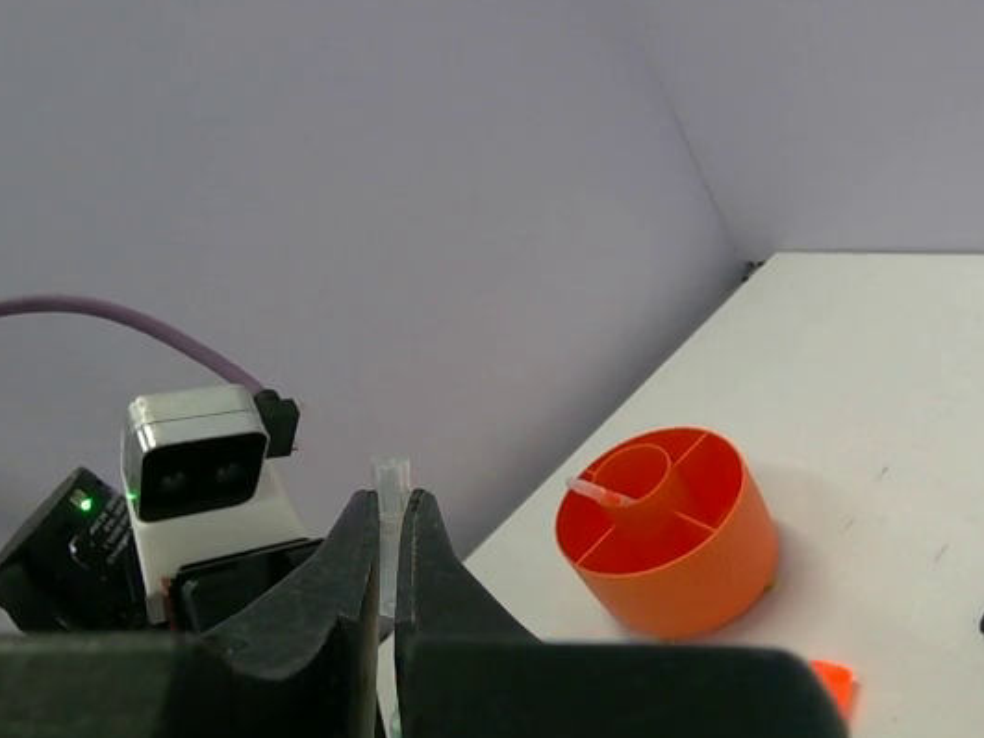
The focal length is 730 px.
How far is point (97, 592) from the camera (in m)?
0.289
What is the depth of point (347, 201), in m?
0.692
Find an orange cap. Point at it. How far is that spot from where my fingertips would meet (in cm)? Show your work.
Where the fingertips would meet: pixel (395, 511), depth ≈ 14.9 cm
Orange cap: pixel (677, 560), depth ≈ 48.0 cm
Forward = object depth - fingertip depth = 48.0 - 14.9 = 33.1 cm
Right of the fingertips ≈ 17.4 cm
Down from the fingertips ≈ 7.6 cm
Total distance = sqrt(forward^2 + right^2 + down^2) = sqrt(33.1^2 + 17.4^2 + 7.6^2) = 38.2 cm
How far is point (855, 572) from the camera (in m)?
0.505
